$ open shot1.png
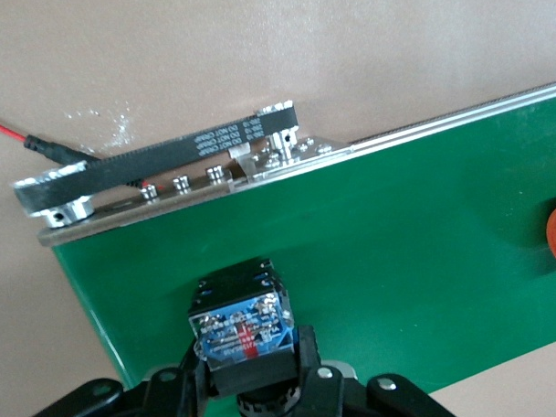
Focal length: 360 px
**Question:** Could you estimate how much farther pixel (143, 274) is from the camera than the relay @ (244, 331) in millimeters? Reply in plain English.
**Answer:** Estimated 21 millimetres.

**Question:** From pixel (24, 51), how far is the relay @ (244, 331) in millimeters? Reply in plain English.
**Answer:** That's roughly 173 millimetres.

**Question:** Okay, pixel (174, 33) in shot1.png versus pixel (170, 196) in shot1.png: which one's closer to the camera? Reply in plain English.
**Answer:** Should be pixel (170, 196) in shot1.png.

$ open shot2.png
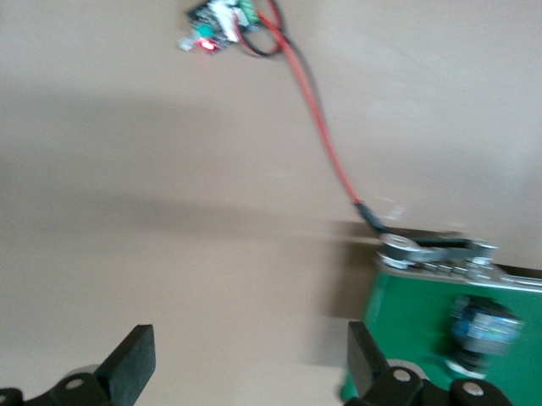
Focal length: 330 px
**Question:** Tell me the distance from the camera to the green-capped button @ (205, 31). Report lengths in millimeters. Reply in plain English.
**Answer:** It's roughly 255 millimetres from the lens.

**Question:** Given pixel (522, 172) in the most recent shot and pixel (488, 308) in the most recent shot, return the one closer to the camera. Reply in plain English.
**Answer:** It looks like pixel (488, 308) in the most recent shot is nearer.

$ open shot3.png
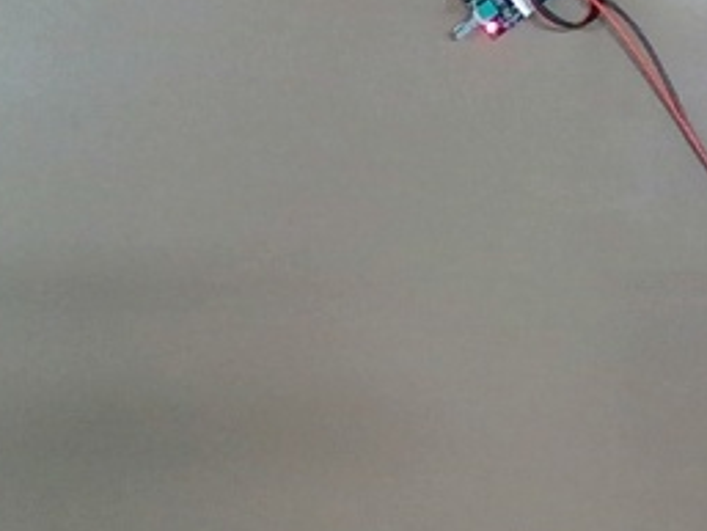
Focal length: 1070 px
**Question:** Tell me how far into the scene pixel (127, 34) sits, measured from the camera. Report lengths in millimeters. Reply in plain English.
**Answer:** About 620 millimetres.

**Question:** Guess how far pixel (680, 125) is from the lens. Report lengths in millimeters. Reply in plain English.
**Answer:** I'd estimate 587 millimetres.

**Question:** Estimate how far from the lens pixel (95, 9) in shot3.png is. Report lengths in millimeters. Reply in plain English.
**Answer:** It's 620 millimetres away.

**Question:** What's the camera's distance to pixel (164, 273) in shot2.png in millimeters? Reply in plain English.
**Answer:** Roughly 338 millimetres from the viewpoint.

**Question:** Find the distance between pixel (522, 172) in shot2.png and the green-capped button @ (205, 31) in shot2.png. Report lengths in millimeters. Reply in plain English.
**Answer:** Close to 331 millimetres.

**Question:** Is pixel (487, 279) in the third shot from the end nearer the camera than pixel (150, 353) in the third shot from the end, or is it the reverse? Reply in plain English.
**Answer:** That's pixel (150, 353) in the third shot from the end.

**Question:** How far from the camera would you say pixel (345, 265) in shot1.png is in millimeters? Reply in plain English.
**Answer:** Close to 168 millimetres.

